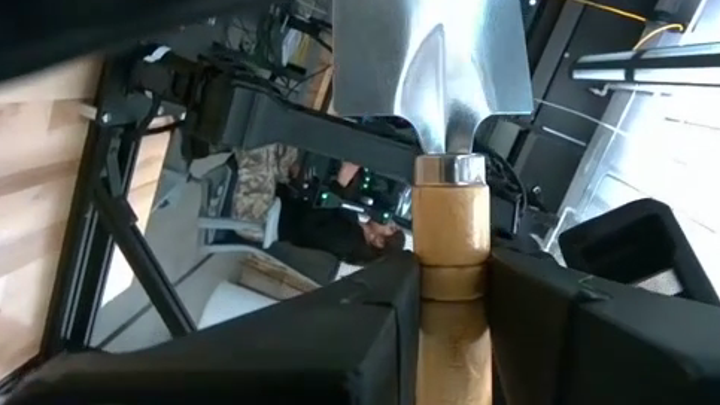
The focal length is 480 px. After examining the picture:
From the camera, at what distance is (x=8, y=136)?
434 millimetres

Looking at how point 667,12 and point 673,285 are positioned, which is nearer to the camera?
point 673,285

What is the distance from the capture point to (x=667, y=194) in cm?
338.9

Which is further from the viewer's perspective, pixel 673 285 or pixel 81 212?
pixel 81 212

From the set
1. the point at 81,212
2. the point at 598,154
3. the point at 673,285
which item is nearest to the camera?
the point at 673,285

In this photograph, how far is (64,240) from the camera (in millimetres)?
568

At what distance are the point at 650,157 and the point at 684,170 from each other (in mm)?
514

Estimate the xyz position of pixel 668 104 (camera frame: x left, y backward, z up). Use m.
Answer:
(-2.485, -3.649, 0.785)

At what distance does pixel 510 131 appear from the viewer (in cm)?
499.8

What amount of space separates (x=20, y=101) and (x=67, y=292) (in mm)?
249

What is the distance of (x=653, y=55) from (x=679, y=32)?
166.0 cm

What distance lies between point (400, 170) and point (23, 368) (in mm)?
488

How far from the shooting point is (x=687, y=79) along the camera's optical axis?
7.312ft

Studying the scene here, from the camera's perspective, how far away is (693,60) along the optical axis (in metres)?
2.161

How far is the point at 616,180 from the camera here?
420.1cm

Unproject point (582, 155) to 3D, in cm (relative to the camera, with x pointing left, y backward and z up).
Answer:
(-233.4, -486.7, 49.2)

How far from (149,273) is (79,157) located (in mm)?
147

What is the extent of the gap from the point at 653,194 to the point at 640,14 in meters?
1.962

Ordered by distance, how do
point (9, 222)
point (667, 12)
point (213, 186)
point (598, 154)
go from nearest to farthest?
1. point (9, 222)
2. point (213, 186)
3. point (667, 12)
4. point (598, 154)

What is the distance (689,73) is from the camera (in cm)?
219.2

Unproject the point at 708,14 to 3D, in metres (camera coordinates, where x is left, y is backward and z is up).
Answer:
(-2.706, -3.462, 1.463)

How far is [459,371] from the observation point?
99 millimetres

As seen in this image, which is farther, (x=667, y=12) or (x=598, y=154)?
(x=598, y=154)
